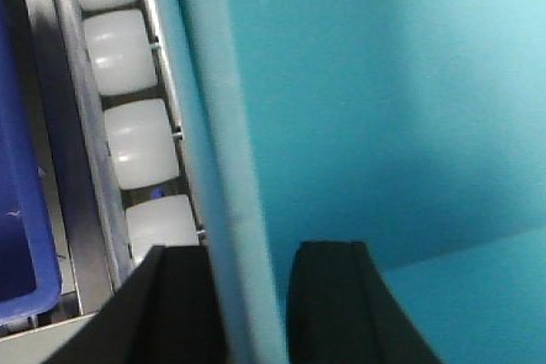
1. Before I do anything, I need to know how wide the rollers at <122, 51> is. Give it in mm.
Approximately 24 mm.
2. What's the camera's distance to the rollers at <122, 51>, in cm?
Approximately 24.5 cm.
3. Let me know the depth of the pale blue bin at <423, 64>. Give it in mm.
Approximately 209 mm.
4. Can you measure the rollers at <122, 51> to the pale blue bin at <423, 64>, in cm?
Approximately 11.7 cm.
